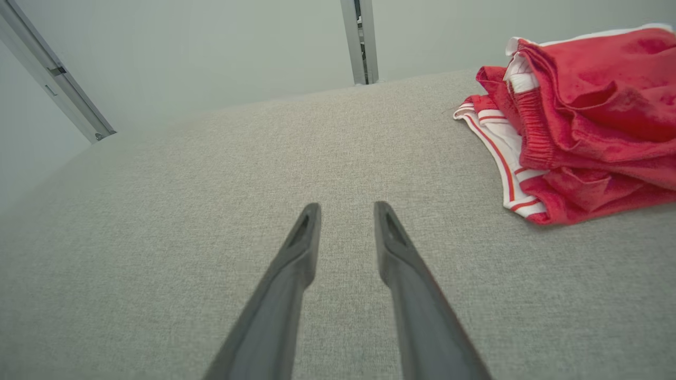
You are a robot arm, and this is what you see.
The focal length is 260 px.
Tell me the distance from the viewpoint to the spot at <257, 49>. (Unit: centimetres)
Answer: 77.8 centimetres
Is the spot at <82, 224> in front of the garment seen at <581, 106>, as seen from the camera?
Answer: no
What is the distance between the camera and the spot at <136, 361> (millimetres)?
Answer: 189 millimetres
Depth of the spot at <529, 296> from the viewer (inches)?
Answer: 6.3 inches
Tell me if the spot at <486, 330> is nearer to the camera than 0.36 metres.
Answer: yes
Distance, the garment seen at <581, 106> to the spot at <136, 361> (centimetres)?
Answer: 36.2 centimetres
